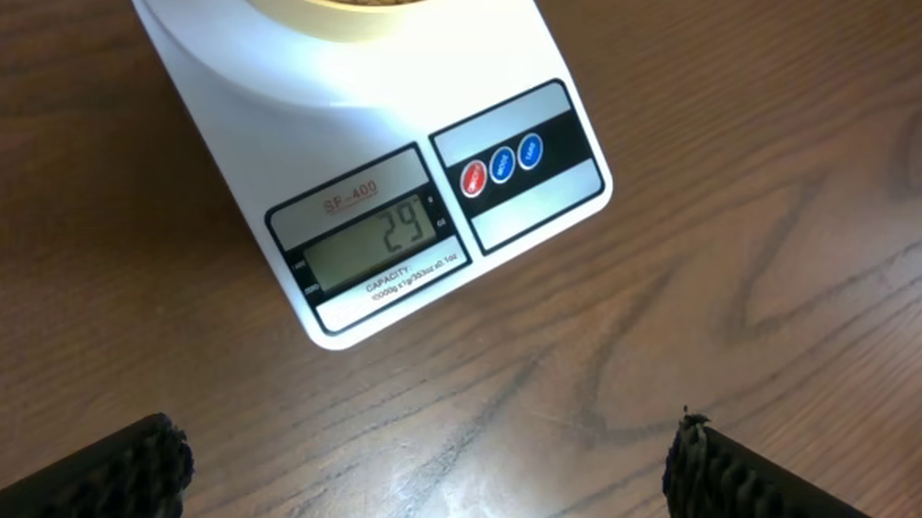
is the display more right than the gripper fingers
No.
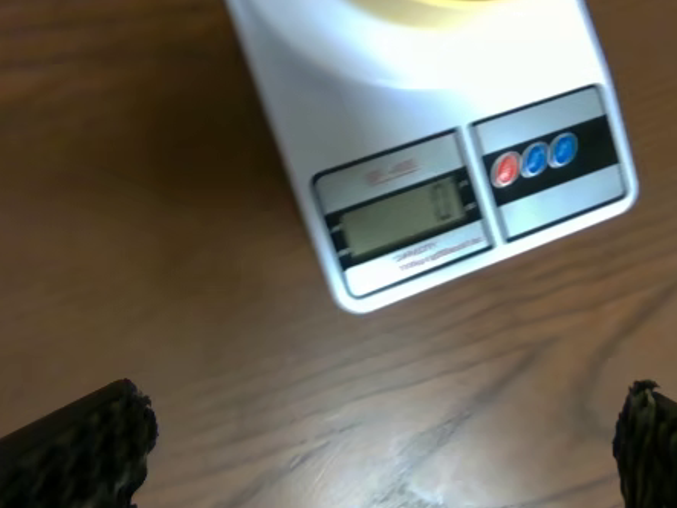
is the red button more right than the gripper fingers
Yes.
